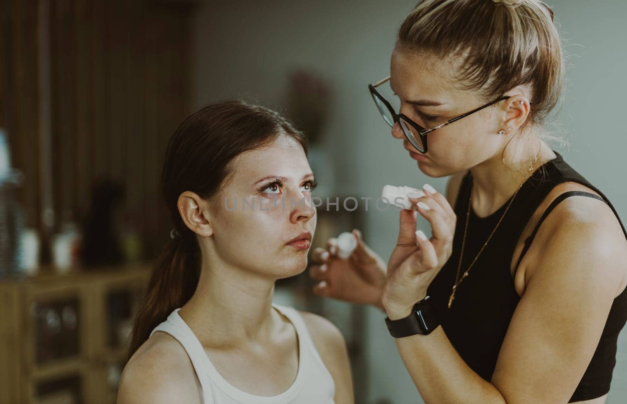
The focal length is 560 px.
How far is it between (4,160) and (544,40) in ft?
8.47

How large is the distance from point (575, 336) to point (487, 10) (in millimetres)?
638

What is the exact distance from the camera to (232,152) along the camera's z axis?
1.22m

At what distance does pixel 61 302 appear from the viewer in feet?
9.66

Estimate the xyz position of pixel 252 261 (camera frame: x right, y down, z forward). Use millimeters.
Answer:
(-132, 131, 1217)

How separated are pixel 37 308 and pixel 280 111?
6.83 feet

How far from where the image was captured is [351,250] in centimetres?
151

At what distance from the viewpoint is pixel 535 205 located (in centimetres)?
117

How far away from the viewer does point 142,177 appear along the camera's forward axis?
3.91 meters

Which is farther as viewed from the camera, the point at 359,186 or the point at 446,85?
the point at 359,186

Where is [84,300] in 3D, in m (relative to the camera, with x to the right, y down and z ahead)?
(-1.24, 0.53, 3.02)

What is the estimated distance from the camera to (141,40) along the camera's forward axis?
150 inches

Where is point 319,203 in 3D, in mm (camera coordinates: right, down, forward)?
(21, 5, 1888)

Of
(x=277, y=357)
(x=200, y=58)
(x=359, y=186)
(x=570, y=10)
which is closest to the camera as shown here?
(x=277, y=357)

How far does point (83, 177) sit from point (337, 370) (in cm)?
262

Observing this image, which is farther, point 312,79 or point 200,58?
point 200,58

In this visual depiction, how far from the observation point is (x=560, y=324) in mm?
1012

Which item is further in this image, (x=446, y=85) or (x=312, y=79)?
(x=312, y=79)

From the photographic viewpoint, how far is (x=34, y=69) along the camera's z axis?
3.16 metres

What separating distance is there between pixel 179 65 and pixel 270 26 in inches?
35.1

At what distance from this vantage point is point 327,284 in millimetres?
1608

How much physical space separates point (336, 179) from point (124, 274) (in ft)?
4.42

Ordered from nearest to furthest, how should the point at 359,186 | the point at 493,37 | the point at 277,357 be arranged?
the point at 493,37
the point at 277,357
the point at 359,186
